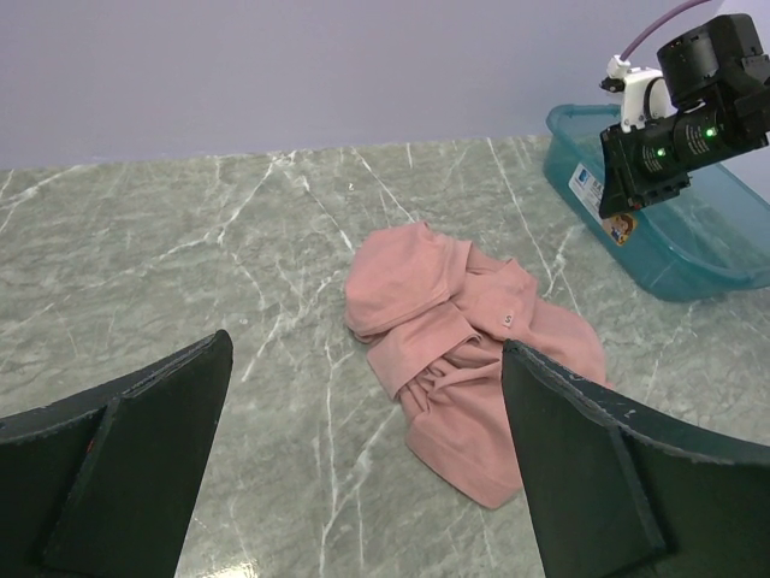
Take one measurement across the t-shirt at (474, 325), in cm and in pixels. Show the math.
Real size ≈ 18.8 cm
Endpoints: (403, 412), (522, 269)
Size in the image = sqrt((522 - 403)^2 + (412 - 269)^2) = 186 px
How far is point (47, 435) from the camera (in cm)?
7.1
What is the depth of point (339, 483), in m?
0.39
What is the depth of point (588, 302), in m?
0.58
